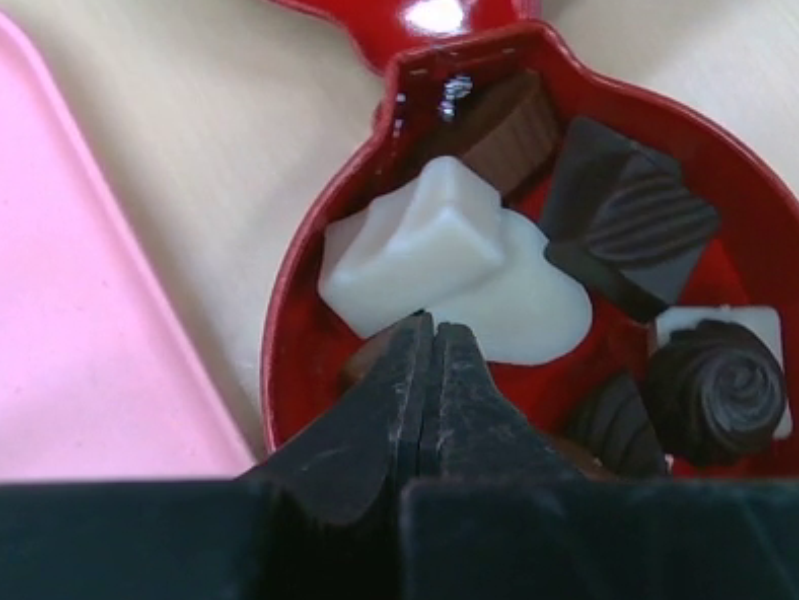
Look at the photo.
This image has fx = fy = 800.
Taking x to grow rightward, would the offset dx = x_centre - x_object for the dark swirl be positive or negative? Negative.
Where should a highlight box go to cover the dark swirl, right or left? Right.
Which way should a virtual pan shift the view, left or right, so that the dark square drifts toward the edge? Left.
